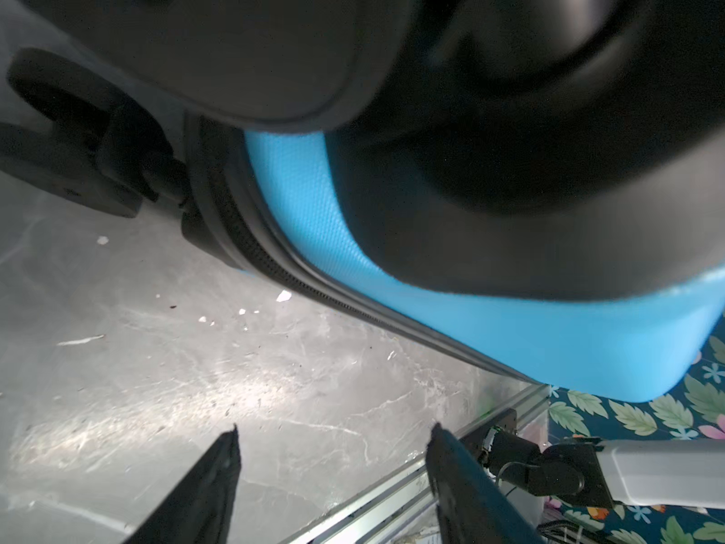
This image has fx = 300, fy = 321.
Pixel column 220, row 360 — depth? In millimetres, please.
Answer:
206 millimetres
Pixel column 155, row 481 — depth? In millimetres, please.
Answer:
180 millimetres
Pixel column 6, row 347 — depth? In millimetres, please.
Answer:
133 millimetres
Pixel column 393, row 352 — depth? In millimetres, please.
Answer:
339 millimetres
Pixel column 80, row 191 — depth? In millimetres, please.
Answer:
120 millimetres
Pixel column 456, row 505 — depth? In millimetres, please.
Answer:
76 millimetres
